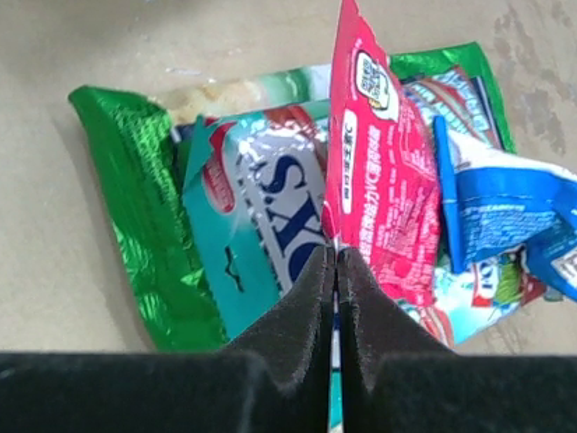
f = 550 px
the point at (64,178) depth: 0.259 m
green packet visible: yes
red-pink packet pixel: (373,165)
